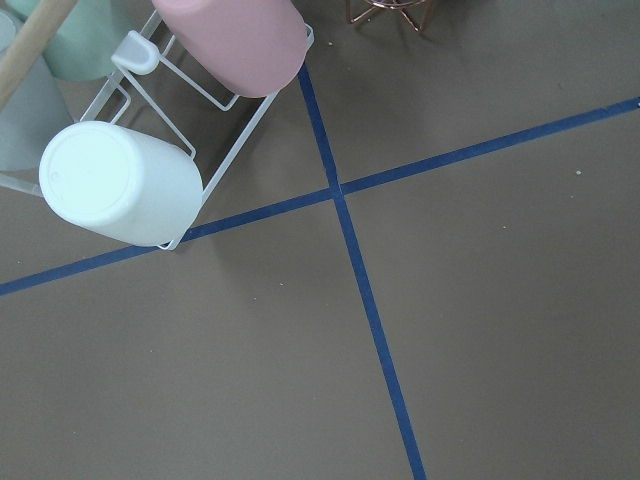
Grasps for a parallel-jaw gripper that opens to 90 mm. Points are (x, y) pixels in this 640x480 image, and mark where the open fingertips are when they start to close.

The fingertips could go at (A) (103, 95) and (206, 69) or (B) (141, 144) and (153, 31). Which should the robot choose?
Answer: A

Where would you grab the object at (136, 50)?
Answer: [[127, 99], [180, 52]]

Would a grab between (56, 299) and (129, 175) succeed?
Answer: No

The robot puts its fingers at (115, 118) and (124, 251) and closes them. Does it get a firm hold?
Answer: Yes

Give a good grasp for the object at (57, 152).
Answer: [[98, 250], [145, 117]]

